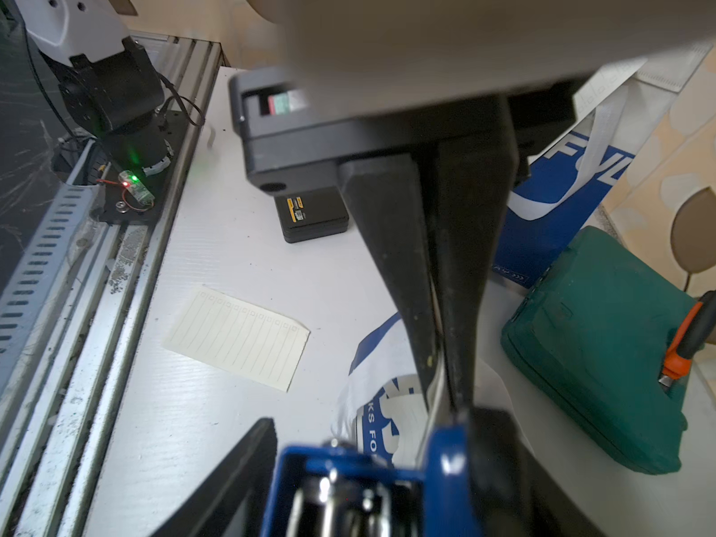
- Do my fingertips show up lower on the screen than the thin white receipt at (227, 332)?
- yes
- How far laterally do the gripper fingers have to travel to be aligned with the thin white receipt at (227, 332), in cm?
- left: 16.2 cm
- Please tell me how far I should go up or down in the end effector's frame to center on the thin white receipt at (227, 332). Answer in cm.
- down: 12.7 cm
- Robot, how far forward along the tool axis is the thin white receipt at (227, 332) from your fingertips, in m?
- around 0.204 m
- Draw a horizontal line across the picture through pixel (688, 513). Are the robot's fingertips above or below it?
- above
